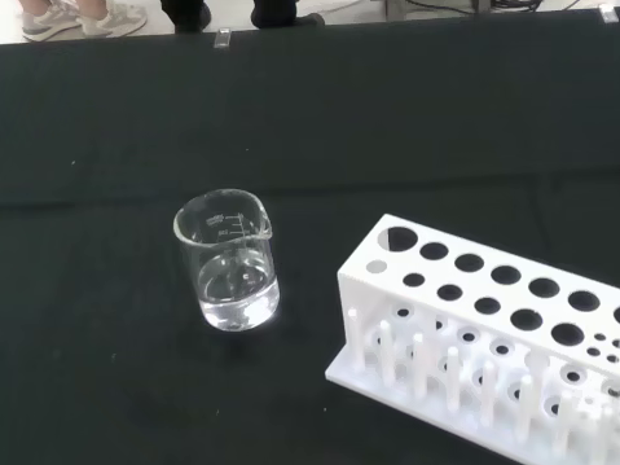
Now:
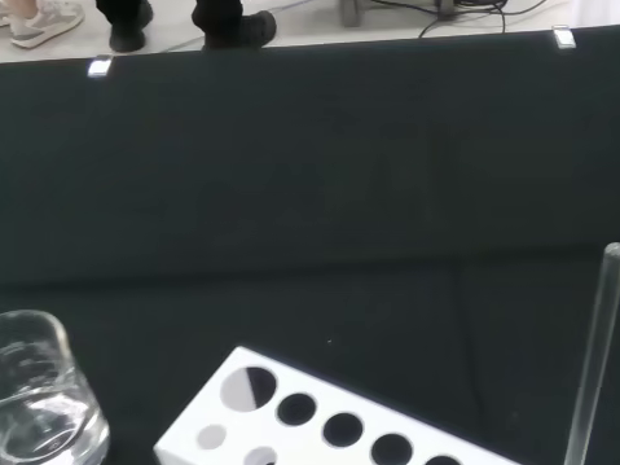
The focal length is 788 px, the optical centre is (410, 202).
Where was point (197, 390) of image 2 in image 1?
[339, 264]
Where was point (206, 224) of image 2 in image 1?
[328, 154]
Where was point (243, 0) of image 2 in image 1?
[297, 3]
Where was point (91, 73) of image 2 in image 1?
[216, 45]
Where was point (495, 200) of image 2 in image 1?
[558, 136]
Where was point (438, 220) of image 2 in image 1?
[513, 151]
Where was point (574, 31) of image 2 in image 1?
[616, 9]
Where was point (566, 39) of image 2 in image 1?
[610, 14]
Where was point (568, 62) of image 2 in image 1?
[611, 33]
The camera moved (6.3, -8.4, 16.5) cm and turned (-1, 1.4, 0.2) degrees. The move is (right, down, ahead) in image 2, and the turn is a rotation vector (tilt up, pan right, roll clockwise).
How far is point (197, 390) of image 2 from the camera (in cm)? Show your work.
In image 1: (339, 264)
Lens distortion: small
Corrected for the turn = (339, 264) rotated by (1, -1.4, -0.2) degrees = (320, 251)
Disparity in y = 251 - 390 = -139 px
Pixels from centre = 251 - 202 = 49 px
Depth = (focal length * move down - pixels from centre * move ahead) / disparity = (788 * (-8.4) - 49 * 16.5) / (-139) = (-6619.2 - 808.5) / (-139) = -7427.7 / (-139) = 53.4 cm
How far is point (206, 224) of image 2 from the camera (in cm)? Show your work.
In image 1: (328, 154)
Lens distortion: small
Corrected for the turn = (328, 154) rotated by (1, -1.4, -0.2) degrees = (308, 140)
Disparity in x = 308 - 206 = 102 px
Pixels from centre = 308 - 410 = -102 px
Depth = (focal length * move right - pixels from centre * move ahead) / disparity = (788 * 6.3 - (-102) * 16.5) / 102 = (4964.4 - (-1683)) / 102 = 6647.4 / 102 = 65.2 cm
